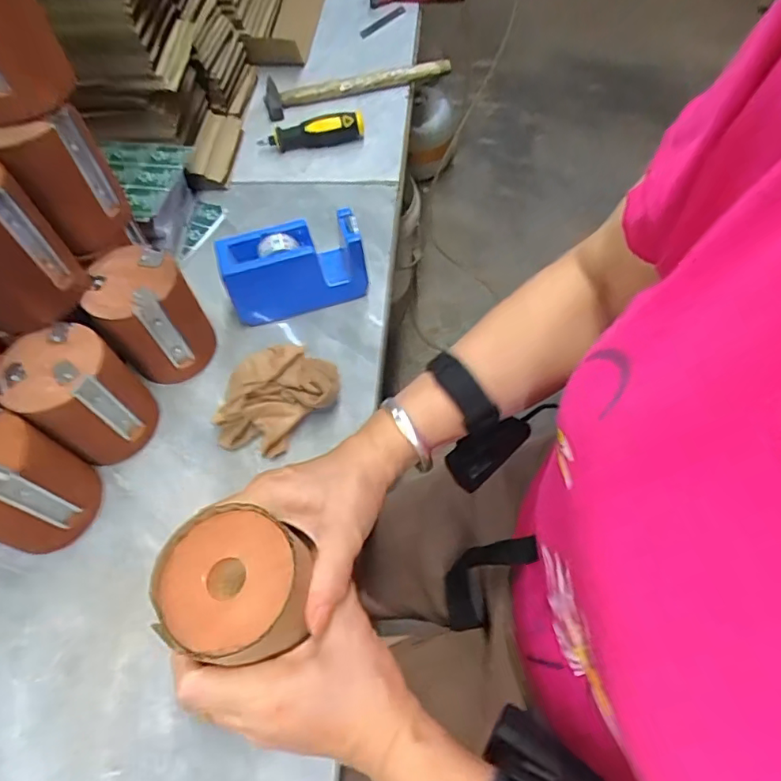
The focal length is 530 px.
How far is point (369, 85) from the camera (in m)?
0.693
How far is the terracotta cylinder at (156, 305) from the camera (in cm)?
46.4
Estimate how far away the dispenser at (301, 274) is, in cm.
50.4
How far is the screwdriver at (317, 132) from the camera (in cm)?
63.6
